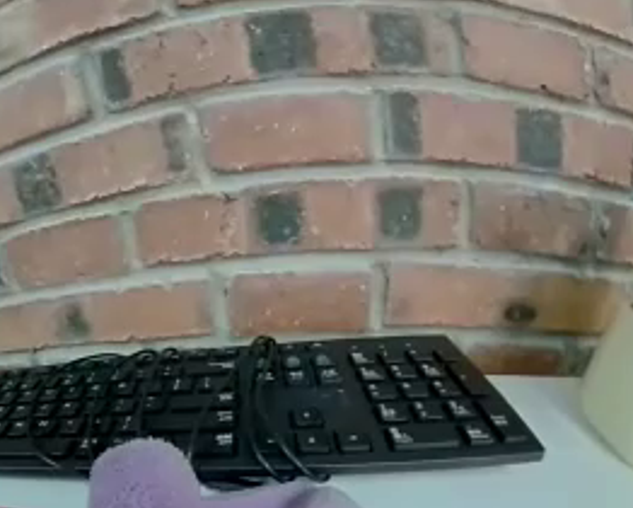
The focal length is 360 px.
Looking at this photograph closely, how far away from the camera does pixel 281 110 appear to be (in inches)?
10.44

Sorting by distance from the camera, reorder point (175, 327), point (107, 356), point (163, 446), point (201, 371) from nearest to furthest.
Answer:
point (163, 446) → point (201, 371) → point (107, 356) → point (175, 327)

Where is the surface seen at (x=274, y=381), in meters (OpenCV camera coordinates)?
(-0.022, 0.074, 0.215)

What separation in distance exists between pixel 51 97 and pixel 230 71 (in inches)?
5.03

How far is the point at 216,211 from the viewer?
0.881ft

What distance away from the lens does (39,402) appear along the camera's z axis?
178mm

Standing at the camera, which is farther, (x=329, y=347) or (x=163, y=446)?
(x=329, y=347)

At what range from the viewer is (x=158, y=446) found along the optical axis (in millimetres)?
80

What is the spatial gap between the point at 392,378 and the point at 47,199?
276mm

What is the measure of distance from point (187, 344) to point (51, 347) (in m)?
0.129

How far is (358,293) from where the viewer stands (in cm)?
29.5

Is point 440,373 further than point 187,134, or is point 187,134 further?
point 187,134

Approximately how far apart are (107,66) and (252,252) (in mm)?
168

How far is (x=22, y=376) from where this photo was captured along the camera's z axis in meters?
0.213

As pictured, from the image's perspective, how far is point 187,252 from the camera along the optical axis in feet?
0.883

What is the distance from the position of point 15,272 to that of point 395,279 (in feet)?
1.004

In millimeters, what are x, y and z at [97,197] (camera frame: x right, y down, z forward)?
(-153, -53, 252)

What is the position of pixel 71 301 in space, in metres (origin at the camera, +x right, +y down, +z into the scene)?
(-0.196, 0.026, 0.258)

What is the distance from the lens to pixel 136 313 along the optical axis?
27.0 cm

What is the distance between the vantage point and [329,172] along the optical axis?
0.908ft

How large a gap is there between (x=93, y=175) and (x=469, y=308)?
0.300m

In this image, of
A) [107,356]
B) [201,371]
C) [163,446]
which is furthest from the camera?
[107,356]

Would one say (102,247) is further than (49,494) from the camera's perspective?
Yes
